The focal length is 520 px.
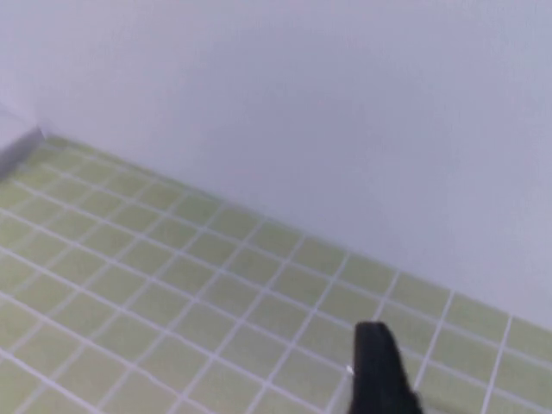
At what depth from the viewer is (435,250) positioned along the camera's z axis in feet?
1.359

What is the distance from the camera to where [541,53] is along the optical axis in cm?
28.6

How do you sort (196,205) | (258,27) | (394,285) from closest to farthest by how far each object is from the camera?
1. (258,27)
2. (394,285)
3. (196,205)

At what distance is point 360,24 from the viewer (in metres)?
0.327

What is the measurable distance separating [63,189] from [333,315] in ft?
1.012

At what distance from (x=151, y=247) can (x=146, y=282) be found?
0.041 m

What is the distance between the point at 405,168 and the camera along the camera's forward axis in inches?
14.74

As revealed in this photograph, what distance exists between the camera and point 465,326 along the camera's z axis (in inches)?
16.45

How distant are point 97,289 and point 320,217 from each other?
0.203m

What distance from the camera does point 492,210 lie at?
0.358 m

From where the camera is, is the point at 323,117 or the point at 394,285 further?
the point at 394,285

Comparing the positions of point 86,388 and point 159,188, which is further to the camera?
point 159,188

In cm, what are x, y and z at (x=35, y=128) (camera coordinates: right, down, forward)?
(-27.6, -10.0, 62.0)

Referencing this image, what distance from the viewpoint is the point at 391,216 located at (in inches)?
16.30

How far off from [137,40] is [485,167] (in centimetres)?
29.8

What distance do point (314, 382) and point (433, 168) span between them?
0.576ft

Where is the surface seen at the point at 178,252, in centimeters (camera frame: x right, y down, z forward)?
(-8.3, 3.6, 47.6)

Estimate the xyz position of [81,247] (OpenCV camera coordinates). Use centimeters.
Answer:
(-17.2, 3.2, 48.0)

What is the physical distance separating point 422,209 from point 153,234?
0.812 ft

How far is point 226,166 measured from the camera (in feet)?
1.592

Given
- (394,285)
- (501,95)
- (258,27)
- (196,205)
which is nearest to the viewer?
(501,95)

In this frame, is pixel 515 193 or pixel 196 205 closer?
pixel 515 193

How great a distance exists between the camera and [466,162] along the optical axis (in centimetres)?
34.7
